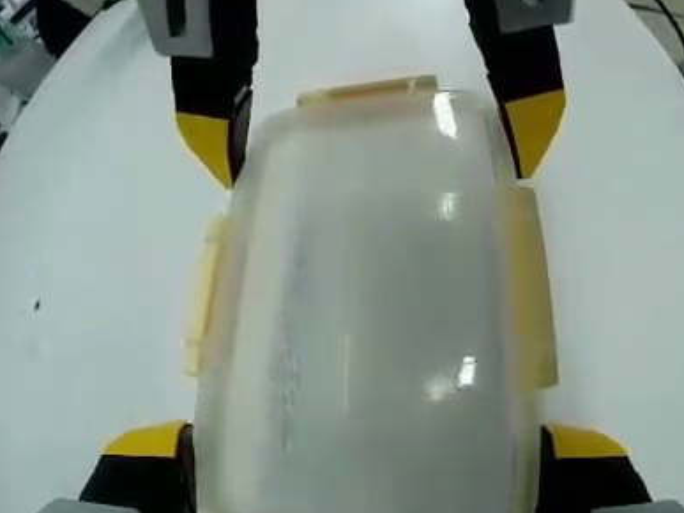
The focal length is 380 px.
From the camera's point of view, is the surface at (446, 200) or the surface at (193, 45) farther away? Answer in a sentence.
Looking at the surface at (193, 45) and the surface at (446, 200), the one further back is the surface at (446, 200).
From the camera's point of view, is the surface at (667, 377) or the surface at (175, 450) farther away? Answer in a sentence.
Looking at the surface at (175, 450) and the surface at (667, 377), the one further back is the surface at (667, 377).
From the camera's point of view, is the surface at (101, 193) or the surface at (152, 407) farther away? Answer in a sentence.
Looking at the surface at (152, 407) and the surface at (101, 193), the one further back is the surface at (101, 193).
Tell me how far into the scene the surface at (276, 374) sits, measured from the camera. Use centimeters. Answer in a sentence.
The range from the camera to the surface at (276, 374) is 14.4 cm.
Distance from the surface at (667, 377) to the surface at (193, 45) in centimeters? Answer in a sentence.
The actual distance between the surface at (193, 45) and the surface at (667, 377) is close to 23.8 cm.
